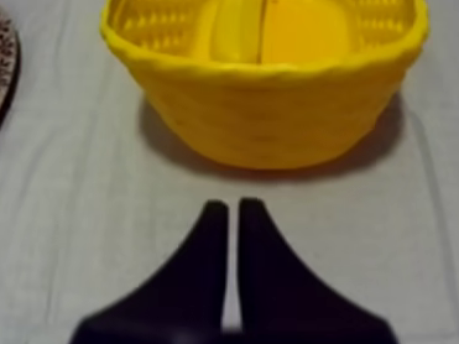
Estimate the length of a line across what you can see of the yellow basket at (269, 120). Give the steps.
True size ≈ 17.1 cm
Opposite edges: (100, 30), (428, 30)
Size in the image = 428 - 100 = 328 px
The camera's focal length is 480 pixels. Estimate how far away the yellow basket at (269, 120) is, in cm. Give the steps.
Depth = focal length · true size / size in the image = 480 · 17.1 / 328 = 25.0 cm
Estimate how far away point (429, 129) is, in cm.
33.1
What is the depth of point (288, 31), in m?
0.39
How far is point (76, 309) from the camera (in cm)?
25.4
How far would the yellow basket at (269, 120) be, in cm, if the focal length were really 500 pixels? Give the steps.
Depth = focal length · true size / size in the image = 500 · 17.1 / 328 = 26.1 cm
